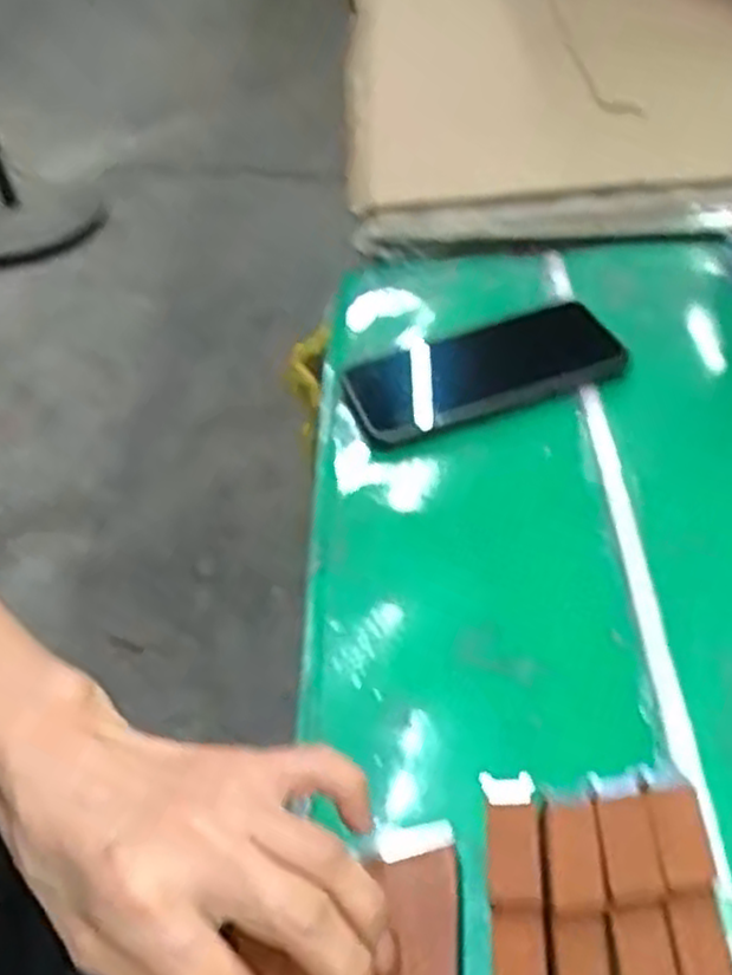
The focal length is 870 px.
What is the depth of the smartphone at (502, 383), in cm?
52.2
